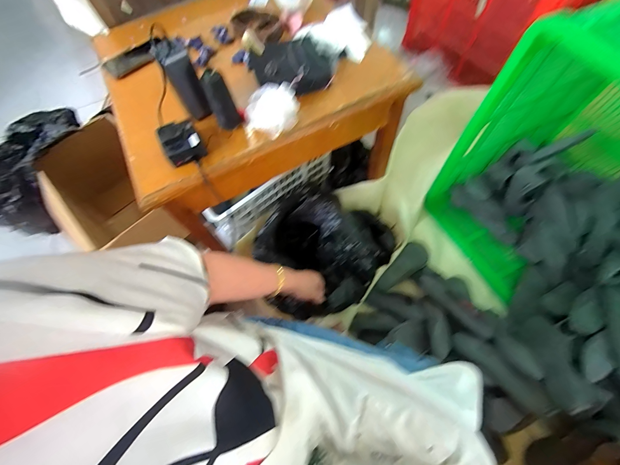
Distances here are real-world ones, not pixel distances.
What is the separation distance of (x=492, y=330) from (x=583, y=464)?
1.161 ft

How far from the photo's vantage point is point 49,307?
0.467ft

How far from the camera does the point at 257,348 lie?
404 mm

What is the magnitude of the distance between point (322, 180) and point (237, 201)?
0.397 metres

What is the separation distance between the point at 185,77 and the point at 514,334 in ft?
3.333

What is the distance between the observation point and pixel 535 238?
0.934m

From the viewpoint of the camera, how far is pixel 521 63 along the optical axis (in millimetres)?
575

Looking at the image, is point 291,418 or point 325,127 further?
point 325,127

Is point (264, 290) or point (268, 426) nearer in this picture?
point (268, 426)

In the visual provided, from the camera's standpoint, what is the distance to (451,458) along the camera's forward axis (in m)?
0.433

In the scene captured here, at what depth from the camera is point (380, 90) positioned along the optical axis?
1.855ft

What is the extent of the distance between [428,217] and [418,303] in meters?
0.348

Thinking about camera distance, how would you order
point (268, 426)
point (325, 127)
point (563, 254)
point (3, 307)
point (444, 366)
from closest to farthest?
1. point (3, 307)
2. point (268, 426)
3. point (444, 366)
4. point (325, 127)
5. point (563, 254)

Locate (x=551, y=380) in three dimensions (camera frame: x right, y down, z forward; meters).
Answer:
(0.585, 0.359, 0.648)

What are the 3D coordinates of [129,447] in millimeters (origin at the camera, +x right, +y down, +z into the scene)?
(-103, 123, 152)

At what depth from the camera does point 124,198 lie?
1.147 metres

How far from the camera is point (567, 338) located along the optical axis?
0.722 meters

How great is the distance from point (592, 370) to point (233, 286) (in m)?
0.905

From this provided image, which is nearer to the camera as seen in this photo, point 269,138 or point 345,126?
point 269,138

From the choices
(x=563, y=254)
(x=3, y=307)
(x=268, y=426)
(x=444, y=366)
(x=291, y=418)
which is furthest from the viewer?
(x=563, y=254)

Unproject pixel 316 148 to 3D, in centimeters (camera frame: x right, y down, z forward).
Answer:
(1.5, -19.6, 62.3)

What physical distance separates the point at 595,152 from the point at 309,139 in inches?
43.00

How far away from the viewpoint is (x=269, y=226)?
0.850 metres
